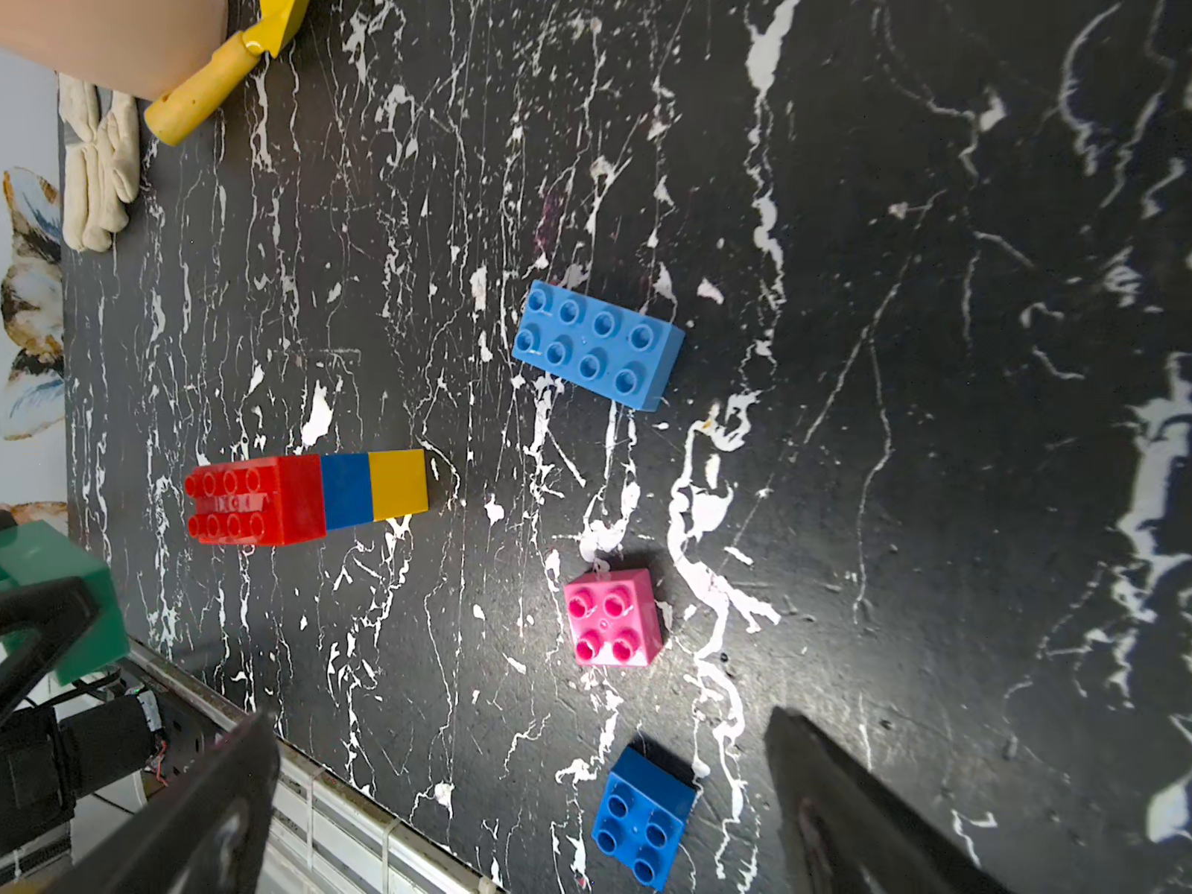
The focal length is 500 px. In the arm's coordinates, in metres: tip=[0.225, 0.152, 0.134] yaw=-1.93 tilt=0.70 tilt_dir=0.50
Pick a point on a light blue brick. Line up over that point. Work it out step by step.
Light blue brick: at (594, 343)
Going straight down, the gripper lands at: (697, 583)
Gap right in the picture ≈ -0.036 m
Gap up in the picture ≈ 0.089 m
Picture right, in the arm's axes = (cos(yaw), sin(yaw)) = (cos(-1.93), sin(-1.93)) = (-0.352, -0.936)
Picture up, in the arm's axes = (-sin(yaw), cos(yaw)) = (0.936, -0.352)
Move = gap right × picture right + gap up × picture up = -0.036 × (-0.352, -0.936) + 0.089 × (0.936, -0.352) = (0.096, 0.002) m
Goal = tip + move = (0.225, 0.152) + (0.096, 0.002) = (0.321, 0.154) m
Distance to move = √(0.096² + 0.002²) = 0.096 m
Lined up to begin with (within 0.02 m)? 0.096 ≥ 0.02, so no
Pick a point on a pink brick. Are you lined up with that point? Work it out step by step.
Pink brick: at (614, 622)
Going straight down, the gripper lands at: (697, 583)
Gap right in the picture ≈ -0.027 m
Gap up in the picture ≈ -0.013 m
Picture right, in the arm's axes = (cos(yaw), sin(yaw)) = (cos(-1.93), sin(-1.93)) = (-0.352, -0.936)
Picture up, in the arm's axes = (-sin(yaw), cos(yaw)) = (0.936, -0.352)
Move = gap right × picture right + gap up × picture up = -0.027 × (-0.352, -0.936) + (-0.013) × (0.936, -0.352) = (-0.003, 0.030) m
Goal = tip + move = (0.225, 0.152) + (-0.003, 0.030) = (0.222, 0.182) m
Distance to move = √((-0.003)² + 0.030²) = 0.030 m
Lined up (within 0.02 m)? 0.030 ≥ 0.02, so no
